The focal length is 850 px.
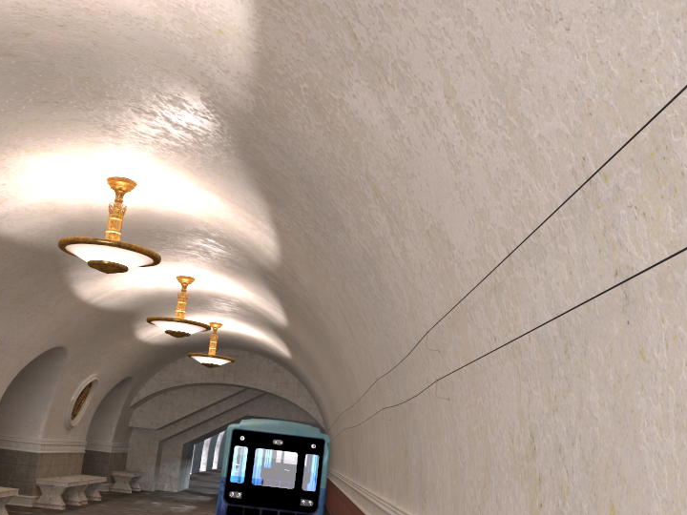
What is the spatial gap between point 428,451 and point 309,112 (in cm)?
198

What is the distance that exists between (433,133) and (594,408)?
1265mm

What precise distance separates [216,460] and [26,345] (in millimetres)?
38359

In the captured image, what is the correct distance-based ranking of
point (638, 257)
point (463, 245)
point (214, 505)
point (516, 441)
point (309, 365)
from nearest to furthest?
1. point (638, 257)
2. point (516, 441)
3. point (463, 245)
4. point (309, 365)
5. point (214, 505)

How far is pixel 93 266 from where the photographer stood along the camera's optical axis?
827 cm

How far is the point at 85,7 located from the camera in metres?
5.02

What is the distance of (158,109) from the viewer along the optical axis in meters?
6.34

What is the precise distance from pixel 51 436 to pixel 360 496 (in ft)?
28.1

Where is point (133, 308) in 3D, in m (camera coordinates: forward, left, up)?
(15.07, 3.78, -0.92)

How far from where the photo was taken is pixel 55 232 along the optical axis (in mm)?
9965

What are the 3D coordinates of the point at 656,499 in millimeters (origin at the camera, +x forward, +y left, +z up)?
(1719, -635, -490)

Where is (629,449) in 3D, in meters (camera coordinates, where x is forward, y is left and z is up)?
(1.86, -0.62, -0.42)

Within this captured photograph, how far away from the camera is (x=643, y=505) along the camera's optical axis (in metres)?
1.78

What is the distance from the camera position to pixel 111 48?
217 inches

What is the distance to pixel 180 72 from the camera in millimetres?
5448

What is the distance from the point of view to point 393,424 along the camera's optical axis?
6.43 m

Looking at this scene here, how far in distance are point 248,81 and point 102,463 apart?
18.3 metres

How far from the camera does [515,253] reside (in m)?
2.56

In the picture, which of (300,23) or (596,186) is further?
(300,23)

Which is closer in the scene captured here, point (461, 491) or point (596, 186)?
point (596, 186)

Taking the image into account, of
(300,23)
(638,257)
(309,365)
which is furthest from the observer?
(309,365)

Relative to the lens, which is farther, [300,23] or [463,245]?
[300,23]

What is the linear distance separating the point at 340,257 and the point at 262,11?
106 inches
